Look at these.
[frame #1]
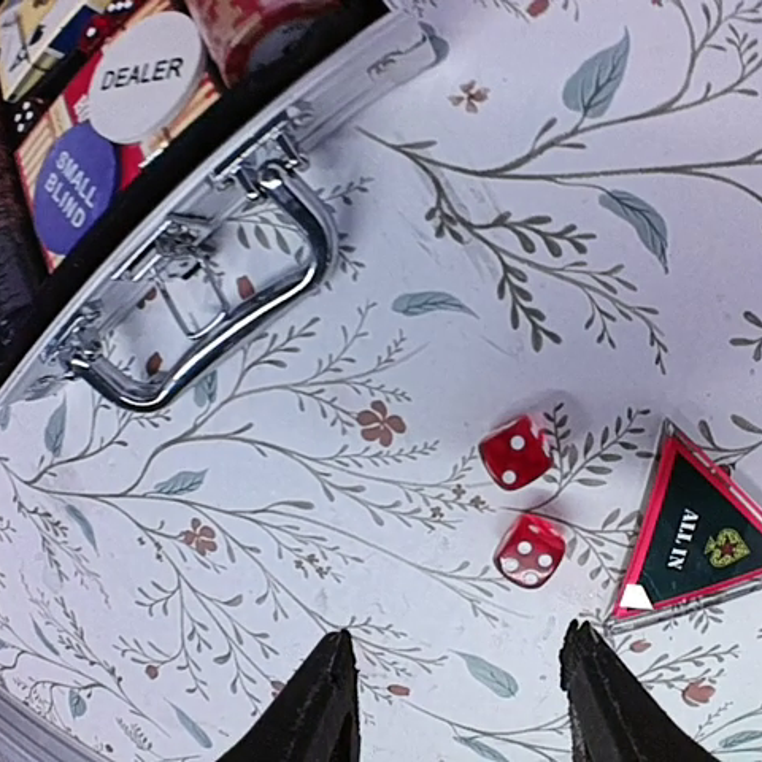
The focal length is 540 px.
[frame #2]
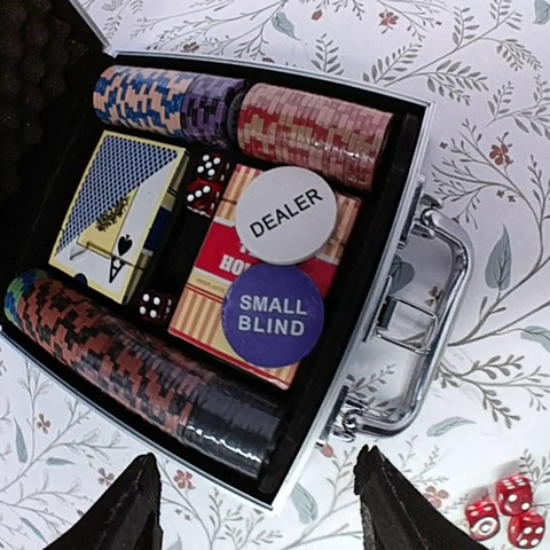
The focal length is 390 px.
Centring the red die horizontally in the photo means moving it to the left.
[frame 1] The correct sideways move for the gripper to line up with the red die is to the right.
